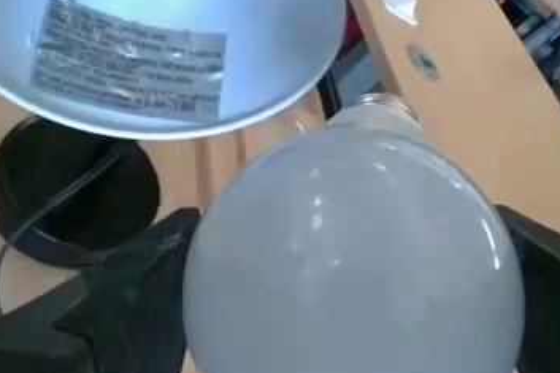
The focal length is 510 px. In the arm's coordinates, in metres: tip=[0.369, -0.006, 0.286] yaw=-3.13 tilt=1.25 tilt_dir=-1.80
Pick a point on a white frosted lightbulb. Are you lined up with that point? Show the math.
White frosted lightbulb: pixel (343, 284)
Where the gripper would land, going straight down: (345, 232)
Error right in the image ~ -0.013 m
Error up in the image ~ -0.023 m
Image right, in the arm's axes = (cos(yaw), sin(yaw)) = (cos(-3.13), sin(-3.13)) = (-1.000, -0.012)
Image up, in the arm's axes = (-sin(yaw), cos(yaw)) = (0.012, -1.000)
Move = error right * image right + error up * image up = -0.013 * (-1.000, -0.012) + (-0.023) * (0.012, -1.000) = (0.013, 0.023) m
Target = tip + move = (0.369, -0.006) + (0.013, 0.023) = (0.382, 0.017) m
Distance to move = sqrt(0.013**2 + 0.023**2) = 0.026 m
Lined up (within 0.02 m)? 0.026 >= 0.02, so no
